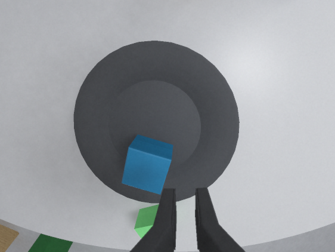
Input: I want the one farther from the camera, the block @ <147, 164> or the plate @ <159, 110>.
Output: Farther: the plate
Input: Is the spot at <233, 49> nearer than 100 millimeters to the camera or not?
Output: no
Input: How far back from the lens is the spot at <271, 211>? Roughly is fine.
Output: Roughly 229 millimeters.
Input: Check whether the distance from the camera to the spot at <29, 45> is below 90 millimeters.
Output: no
